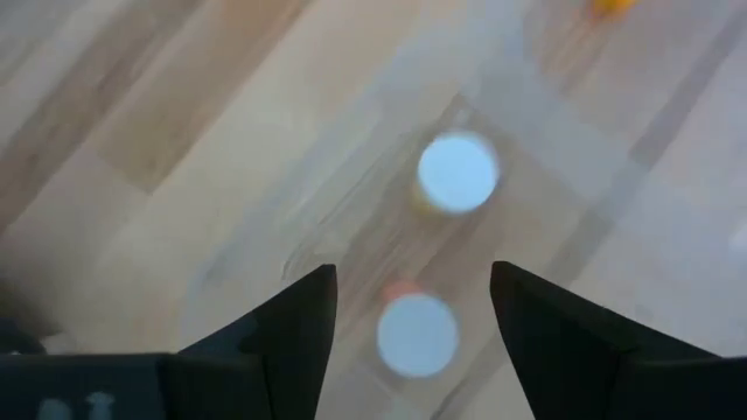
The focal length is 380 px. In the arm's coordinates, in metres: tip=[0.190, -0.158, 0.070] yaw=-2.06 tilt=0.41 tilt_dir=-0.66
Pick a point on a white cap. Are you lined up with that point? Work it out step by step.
White cap: at (418, 331)
Where the gripper would land: (386, 261)
Gap right in the image: about 0.005 m
Gap up in the image: about -0.020 m
Image right, in the arm's axes = (cos(yaw), sin(yaw)) = (cos(-2.06), sin(-2.06)) = (-0.470, -0.883)
Image up, in the arm's axes = (-sin(yaw), cos(yaw)) = (0.883, -0.470)
Move = gap right * image right + gap up * image up = 0.005 * (-0.470, -0.883) + (-0.020) * (0.883, -0.470) = (-0.020, 0.005) m
Goal = tip + move = (0.190, -0.158) + (-0.020, 0.005) = (0.170, -0.153) m
Distance to move = sqrt((-0.020)^2 + 0.005^2) = 0.021 m
Lined up (within 0.02 m)? 0.021 >= 0.02, so no
